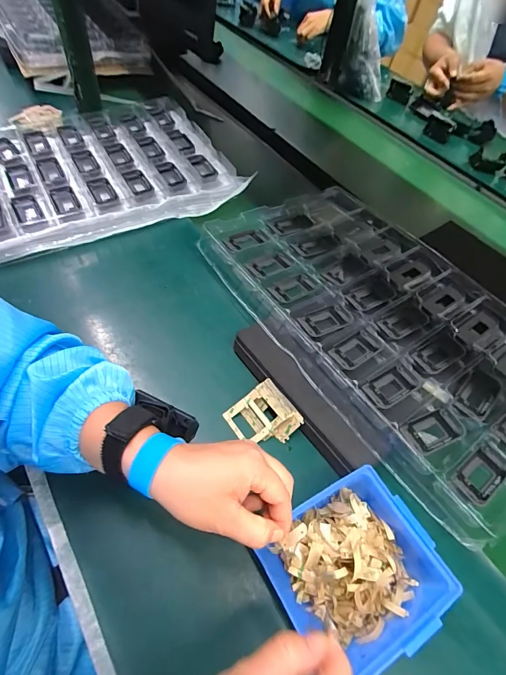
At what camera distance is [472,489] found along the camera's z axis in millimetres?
346

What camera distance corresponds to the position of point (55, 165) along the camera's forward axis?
0.569m

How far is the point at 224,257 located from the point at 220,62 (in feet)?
2.413

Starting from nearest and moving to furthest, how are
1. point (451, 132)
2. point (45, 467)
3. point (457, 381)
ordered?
point (45, 467) → point (457, 381) → point (451, 132)

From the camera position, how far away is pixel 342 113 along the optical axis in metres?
0.912

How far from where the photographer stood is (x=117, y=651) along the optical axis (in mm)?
285

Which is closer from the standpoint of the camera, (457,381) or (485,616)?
(485,616)

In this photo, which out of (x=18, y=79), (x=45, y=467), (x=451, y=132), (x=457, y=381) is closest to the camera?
(x=45, y=467)

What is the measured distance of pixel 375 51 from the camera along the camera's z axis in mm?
864

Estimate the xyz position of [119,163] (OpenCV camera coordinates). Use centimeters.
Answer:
(-22.4, -28.1, 58.8)

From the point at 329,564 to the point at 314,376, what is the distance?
0.655ft

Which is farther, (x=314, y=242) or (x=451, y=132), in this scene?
(x=451, y=132)

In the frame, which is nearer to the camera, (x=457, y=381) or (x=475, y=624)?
(x=475, y=624)

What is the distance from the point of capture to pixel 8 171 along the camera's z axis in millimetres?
547

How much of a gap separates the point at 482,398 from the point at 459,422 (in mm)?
54

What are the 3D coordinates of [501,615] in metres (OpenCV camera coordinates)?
(0.232, 0.264, 0.310)

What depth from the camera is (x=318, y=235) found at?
562mm

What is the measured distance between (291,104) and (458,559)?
983mm

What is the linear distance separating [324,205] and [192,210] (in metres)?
0.228

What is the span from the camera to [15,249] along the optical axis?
1.552ft

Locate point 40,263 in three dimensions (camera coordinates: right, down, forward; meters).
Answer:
(-0.314, -0.104, 0.502)

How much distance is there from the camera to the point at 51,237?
496mm

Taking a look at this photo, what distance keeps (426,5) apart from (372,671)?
2.411m
